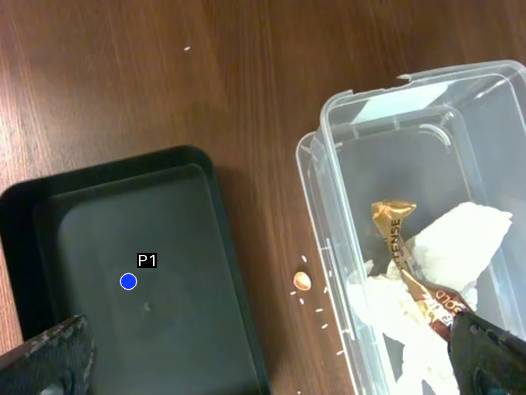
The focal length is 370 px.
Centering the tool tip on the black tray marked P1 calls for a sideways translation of 14 cm to the left.
